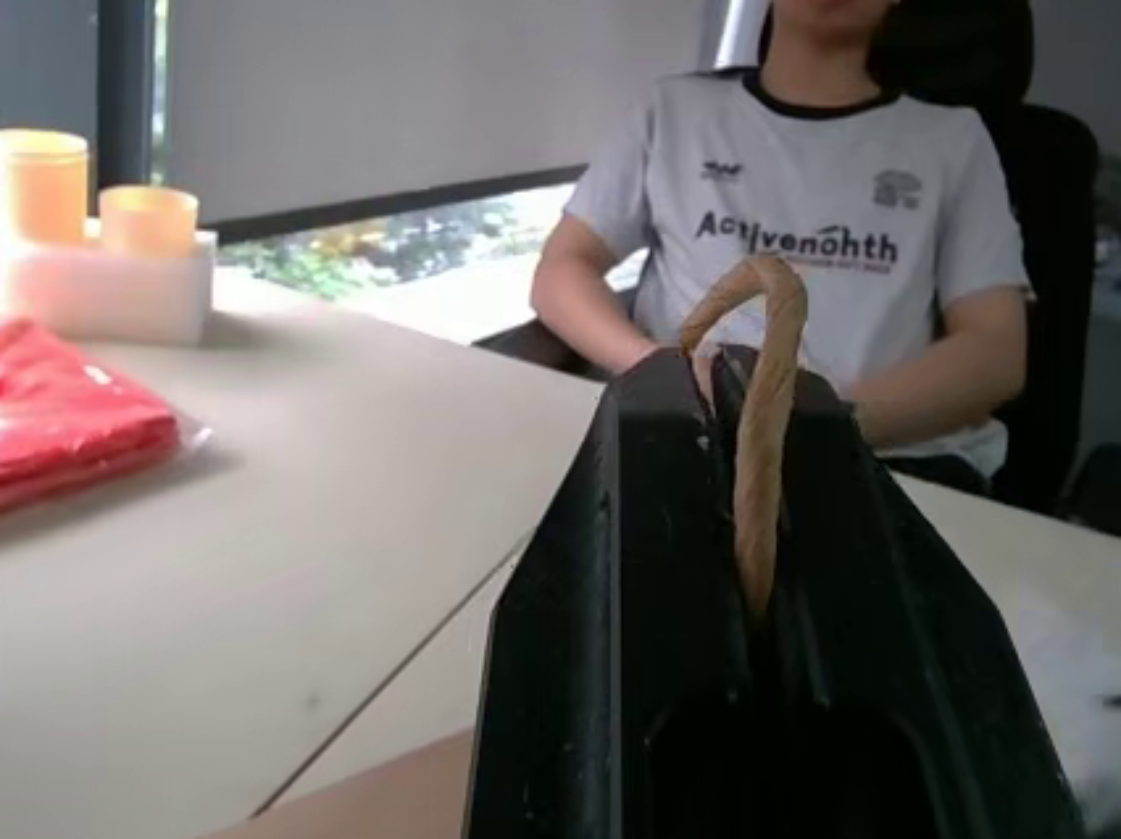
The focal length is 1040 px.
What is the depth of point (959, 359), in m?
0.98
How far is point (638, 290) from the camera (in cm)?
116.9
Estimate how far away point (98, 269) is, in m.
0.63
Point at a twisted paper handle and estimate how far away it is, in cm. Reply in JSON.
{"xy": [764, 274], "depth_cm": 7.8}
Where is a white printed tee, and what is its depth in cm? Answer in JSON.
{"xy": [880, 195], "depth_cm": 106.0}
